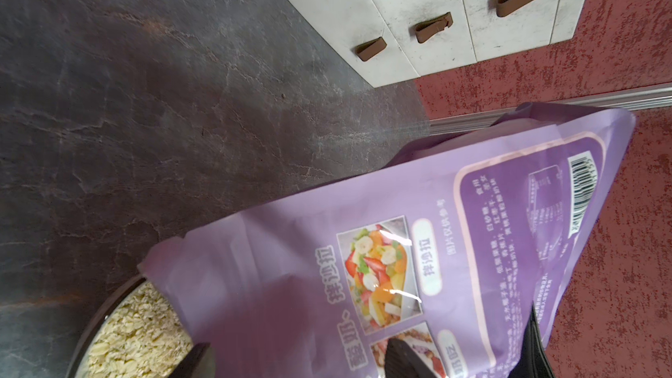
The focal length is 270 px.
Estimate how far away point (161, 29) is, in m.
0.19
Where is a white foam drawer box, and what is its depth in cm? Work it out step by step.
Pixel: (412, 18)
Opposite edges: (309, 23), (577, 23)
Span in the image = 577 - 309 = 268 px
Physical span ≈ 29.6 cm
Depth = focal length * physical span / span in the image = 270 * 29.6 / 268 = 29.8 cm
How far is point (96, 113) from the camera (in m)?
0.16
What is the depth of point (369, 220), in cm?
10.8
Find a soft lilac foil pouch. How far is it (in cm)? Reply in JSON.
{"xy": [487, 209], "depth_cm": 11.7}
